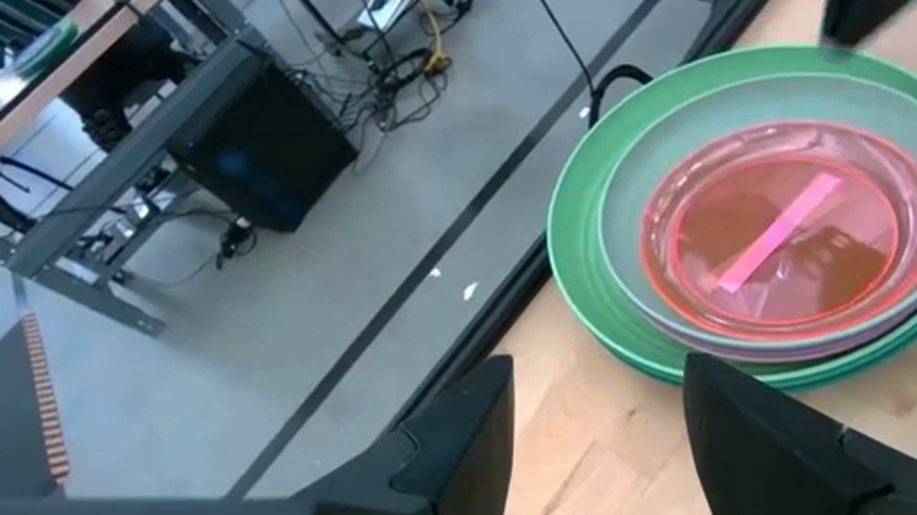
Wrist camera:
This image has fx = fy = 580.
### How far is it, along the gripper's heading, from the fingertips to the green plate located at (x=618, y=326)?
about 21.8 centimeters

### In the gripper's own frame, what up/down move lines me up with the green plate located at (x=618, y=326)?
down: 8.3 centimeters

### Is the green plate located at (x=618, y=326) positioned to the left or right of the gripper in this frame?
right

